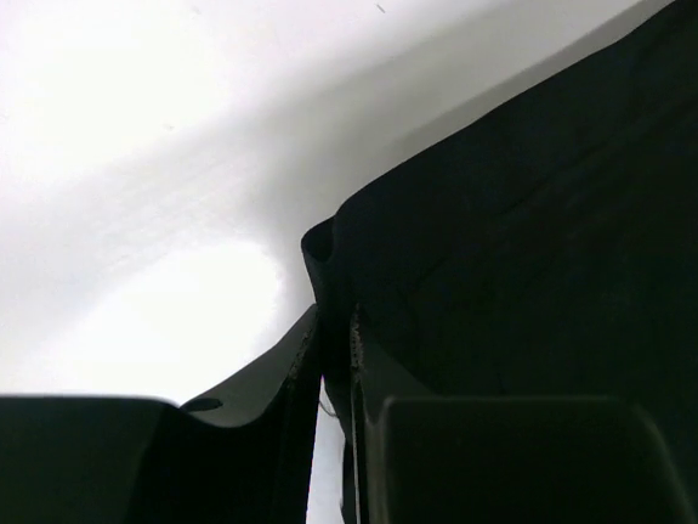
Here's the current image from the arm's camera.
### what is distance between the point at column 22, row 229 and the point at column 351, row 106
In centimeters, please. Digits only.
17.8

### camera to the point at column 277, row 474 longer than camera to the point at column 351, row 106? Write 1 for yes and 0 for no.
0

### Checking: how far is the point at column 250, row 32 from the point at column 633, row 208? In centimeters, please. Digits only.
22.0

### Check: the point at column 459, row 89 nearer than 10 centimeters to camera? Write 1 for yes and 0 for no.
0

